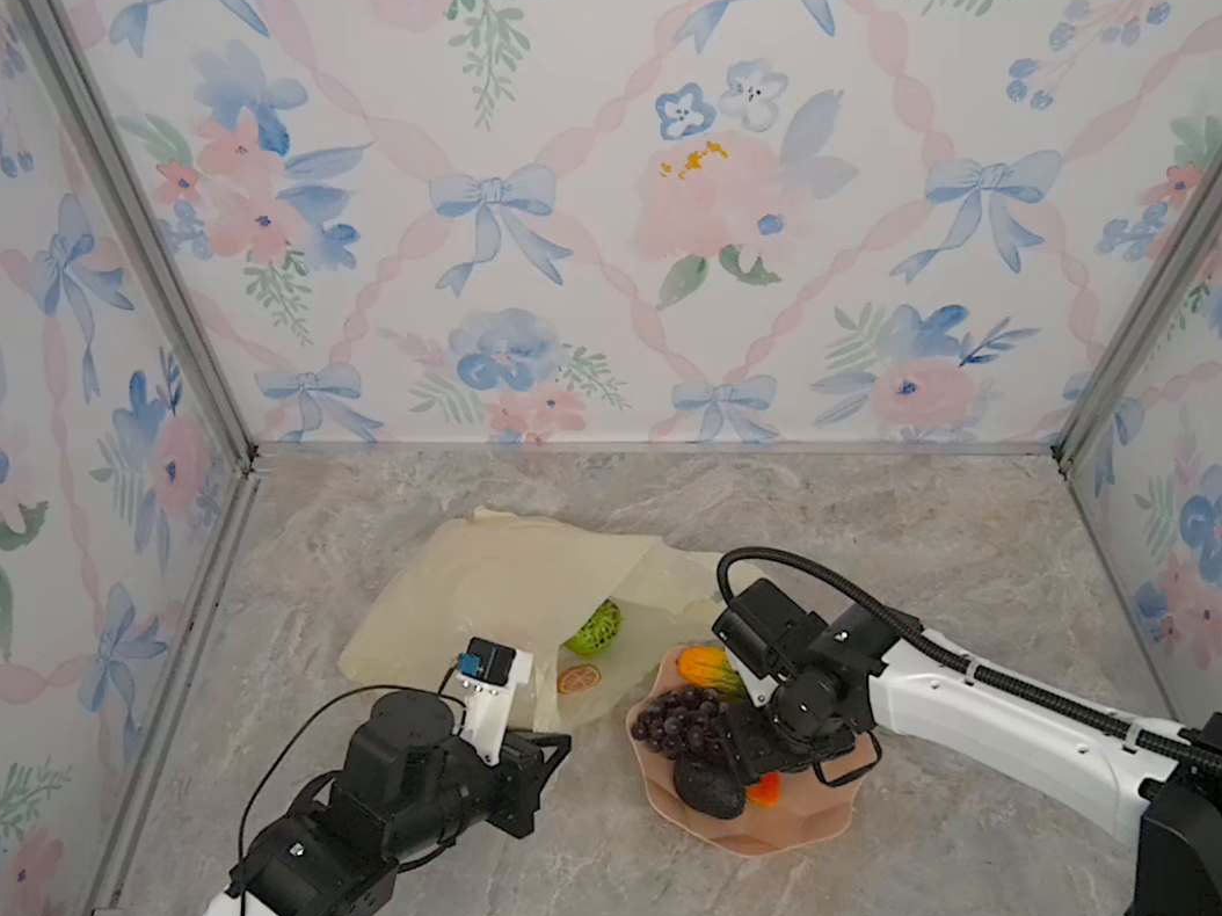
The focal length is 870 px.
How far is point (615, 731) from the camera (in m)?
0.96
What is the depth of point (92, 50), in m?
0.86
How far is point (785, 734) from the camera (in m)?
0.73
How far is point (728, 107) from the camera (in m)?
0.92
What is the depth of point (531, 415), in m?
1.25
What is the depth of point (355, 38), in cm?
86.9
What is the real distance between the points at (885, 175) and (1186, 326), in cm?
42.6
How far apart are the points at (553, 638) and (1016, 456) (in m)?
0.81
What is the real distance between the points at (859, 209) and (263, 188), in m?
0.69
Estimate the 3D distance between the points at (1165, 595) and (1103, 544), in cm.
13.6
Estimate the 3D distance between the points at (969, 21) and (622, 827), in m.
0.88
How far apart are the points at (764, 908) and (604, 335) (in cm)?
71.4
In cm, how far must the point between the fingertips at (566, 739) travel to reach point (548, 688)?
4.7
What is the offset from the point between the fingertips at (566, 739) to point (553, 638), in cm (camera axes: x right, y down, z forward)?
-1.4, -8.4, 4.0
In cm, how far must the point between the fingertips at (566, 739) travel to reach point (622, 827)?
18.8
